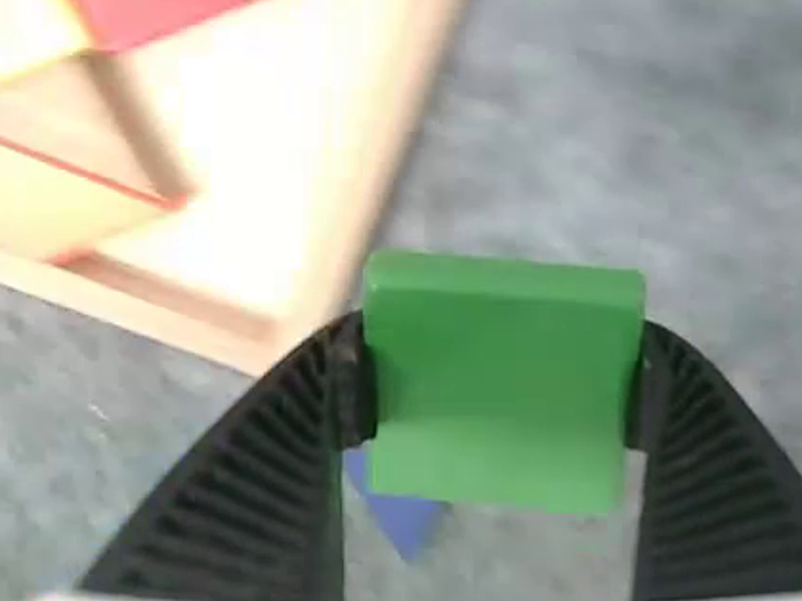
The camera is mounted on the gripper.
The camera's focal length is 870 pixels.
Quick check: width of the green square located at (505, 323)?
About 1.4 in across.

